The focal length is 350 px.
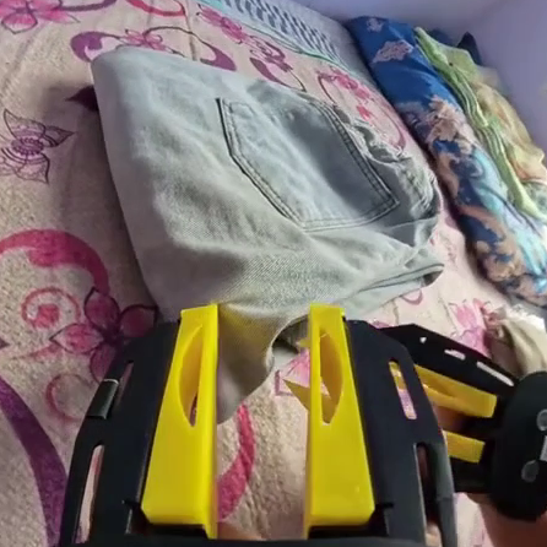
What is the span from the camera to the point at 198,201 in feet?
0.864

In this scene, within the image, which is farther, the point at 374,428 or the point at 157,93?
the point at 157,93

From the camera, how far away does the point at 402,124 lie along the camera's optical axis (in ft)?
3.247

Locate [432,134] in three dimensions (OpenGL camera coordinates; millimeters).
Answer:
(489, 437, -965)

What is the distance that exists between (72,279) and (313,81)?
74.7cm

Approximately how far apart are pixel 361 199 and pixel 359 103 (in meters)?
0.587

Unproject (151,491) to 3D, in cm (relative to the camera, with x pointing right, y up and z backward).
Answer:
(-2.6, -4.6, -6.1)

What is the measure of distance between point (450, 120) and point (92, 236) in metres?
1.081

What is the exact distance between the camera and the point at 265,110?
0.412m

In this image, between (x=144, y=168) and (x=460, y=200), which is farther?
(x=460, y=200)

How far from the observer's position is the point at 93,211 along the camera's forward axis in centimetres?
27.4

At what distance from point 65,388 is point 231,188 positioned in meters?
0.203

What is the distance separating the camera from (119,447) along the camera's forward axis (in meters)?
0.069

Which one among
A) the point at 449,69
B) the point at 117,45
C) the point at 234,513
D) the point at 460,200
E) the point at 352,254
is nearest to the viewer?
the point at 234,513

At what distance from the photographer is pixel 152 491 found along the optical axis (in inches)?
2.39

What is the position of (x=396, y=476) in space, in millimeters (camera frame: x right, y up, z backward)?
(27, -43, -64)

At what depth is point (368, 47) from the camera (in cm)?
125.2

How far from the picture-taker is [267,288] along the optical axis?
0.253 meters

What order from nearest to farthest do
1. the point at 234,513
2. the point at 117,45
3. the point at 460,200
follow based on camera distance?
the point at 234,513, the point at 117,45, the point at 460,200

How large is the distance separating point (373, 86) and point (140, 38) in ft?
2.990

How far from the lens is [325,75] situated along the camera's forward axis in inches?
33.62

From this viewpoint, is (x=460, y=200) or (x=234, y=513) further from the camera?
(x=460, y=200)

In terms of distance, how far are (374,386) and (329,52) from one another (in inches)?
52.34
